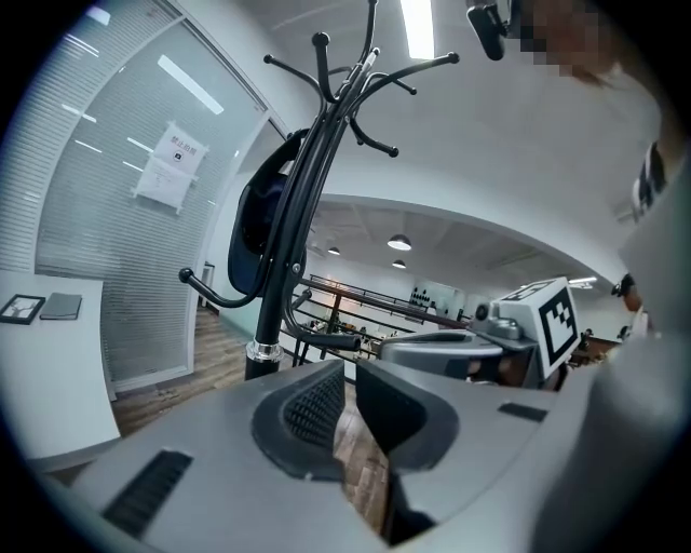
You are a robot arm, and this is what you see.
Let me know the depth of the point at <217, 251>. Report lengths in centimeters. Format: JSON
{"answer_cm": 223}
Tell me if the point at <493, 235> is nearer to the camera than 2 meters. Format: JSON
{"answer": false}
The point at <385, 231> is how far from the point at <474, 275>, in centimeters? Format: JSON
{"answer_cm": 277}
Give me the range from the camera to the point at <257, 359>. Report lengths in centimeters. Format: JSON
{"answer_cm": 19}
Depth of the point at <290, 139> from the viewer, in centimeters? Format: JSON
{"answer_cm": 22}
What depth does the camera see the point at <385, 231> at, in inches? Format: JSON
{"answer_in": 147}
